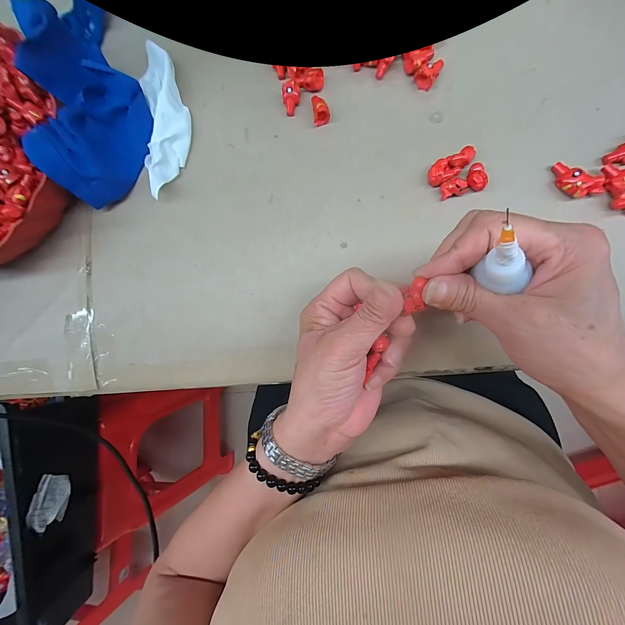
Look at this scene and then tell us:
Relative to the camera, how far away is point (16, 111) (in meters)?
0.249

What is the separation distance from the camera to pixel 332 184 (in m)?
0.258

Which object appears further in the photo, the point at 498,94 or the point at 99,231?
the point at 99,231

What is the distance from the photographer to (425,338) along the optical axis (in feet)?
0.808

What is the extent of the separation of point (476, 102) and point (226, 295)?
10.78 inches

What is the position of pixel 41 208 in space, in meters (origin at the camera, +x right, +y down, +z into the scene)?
(-0.248, -0.095, 0.262)

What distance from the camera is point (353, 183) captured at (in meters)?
0.257

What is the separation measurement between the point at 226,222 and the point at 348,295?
0.495 feet

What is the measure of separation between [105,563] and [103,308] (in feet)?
3.227

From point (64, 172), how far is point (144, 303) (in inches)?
5.08

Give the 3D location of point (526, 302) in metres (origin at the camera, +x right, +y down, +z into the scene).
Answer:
(0.105, -0.005, 0.141)

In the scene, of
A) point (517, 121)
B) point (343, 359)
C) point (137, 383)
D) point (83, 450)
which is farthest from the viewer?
point (83, 450)

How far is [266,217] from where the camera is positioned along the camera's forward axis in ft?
0.882

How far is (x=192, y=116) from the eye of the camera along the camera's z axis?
0.280 metres

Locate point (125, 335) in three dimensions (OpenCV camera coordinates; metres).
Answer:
(-0.185, 0.023, 0.283)

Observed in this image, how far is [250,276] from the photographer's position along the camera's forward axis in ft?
0.882

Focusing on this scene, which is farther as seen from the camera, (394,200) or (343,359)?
(394,200)

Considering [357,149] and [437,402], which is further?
[437,402]

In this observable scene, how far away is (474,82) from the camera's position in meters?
0.243

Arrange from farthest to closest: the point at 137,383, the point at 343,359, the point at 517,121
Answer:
the point at 137,383, the point at 517,121, the point at 343,359

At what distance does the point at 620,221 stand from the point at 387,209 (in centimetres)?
17.7

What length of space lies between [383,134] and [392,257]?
4.39 inches

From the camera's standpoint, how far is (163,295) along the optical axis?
0.275 m
